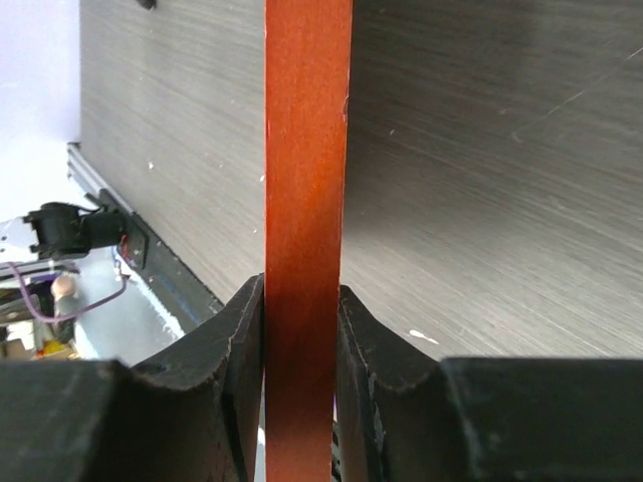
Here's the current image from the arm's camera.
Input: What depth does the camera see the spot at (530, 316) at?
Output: It's 291 millimeters away.
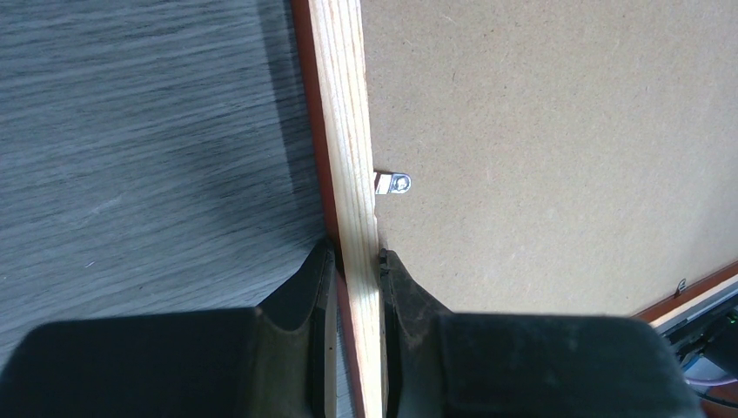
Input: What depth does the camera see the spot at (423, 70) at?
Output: It's 130 millimeters away.
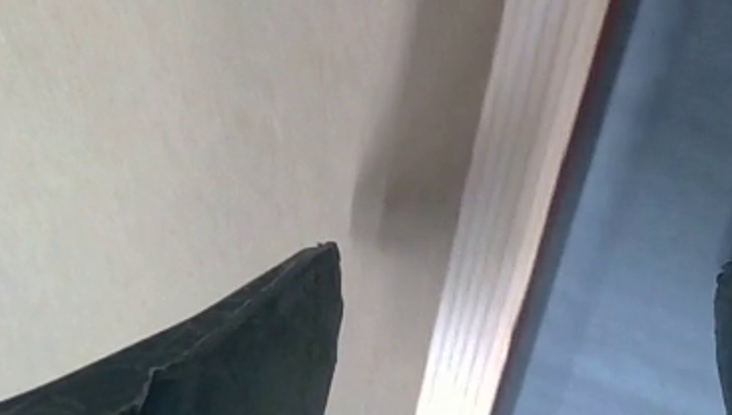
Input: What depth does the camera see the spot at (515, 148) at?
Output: It's 146 millimeters away.
